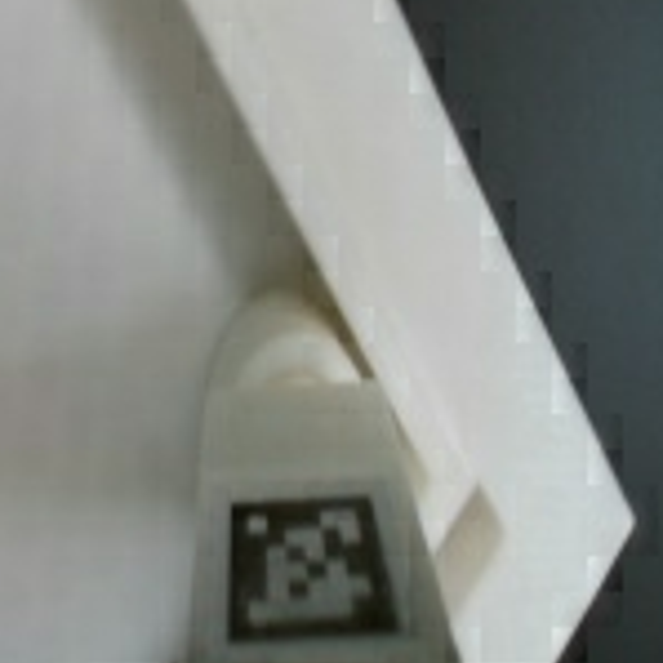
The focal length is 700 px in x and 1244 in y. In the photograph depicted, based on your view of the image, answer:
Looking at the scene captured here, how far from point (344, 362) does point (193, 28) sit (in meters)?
0.049

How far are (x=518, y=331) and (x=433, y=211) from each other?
0.021 m

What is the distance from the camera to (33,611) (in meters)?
0.149

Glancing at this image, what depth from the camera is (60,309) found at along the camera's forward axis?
0.470ft

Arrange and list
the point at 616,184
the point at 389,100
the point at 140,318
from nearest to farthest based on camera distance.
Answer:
the point at 389,100, the point at 140,318, the point at 616,184

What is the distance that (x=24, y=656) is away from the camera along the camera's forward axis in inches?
5.89

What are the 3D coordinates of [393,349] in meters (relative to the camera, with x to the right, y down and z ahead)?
(0.011, 0.002, 0.131)

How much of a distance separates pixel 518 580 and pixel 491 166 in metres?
0.052

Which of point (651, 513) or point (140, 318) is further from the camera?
point (651, 513)

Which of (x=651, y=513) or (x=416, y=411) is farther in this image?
(x=651, y=513)

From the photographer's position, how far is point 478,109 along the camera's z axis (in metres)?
0.159

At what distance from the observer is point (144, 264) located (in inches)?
5.71

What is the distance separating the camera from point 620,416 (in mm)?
175

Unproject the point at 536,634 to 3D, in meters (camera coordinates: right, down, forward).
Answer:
(0.041, 0.035, 0.146)

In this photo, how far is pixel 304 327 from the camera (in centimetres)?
13.8

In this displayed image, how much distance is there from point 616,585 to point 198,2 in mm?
130

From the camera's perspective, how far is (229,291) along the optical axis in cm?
14.9

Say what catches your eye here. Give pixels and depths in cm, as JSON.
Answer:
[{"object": "leg", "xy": [393, 193], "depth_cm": 12.8}]
